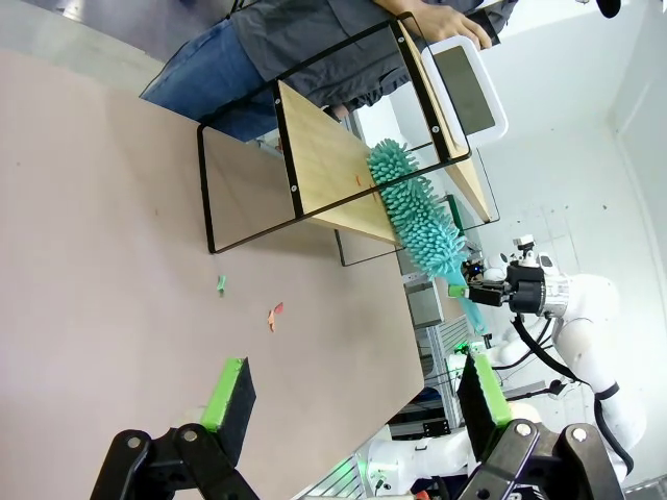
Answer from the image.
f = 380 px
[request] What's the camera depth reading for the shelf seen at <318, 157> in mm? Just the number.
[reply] 520
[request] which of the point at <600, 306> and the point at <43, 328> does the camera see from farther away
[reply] point at <600, 306>
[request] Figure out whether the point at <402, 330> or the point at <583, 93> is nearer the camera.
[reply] point at <402, 330>
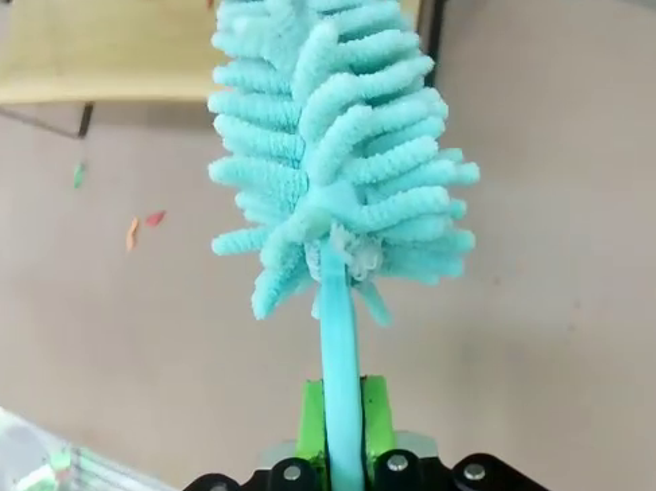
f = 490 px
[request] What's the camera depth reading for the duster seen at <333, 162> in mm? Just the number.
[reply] 129
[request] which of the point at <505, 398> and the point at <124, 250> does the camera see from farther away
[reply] point at <124, 250>
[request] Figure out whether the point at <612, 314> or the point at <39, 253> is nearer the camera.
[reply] point at <612, 314>
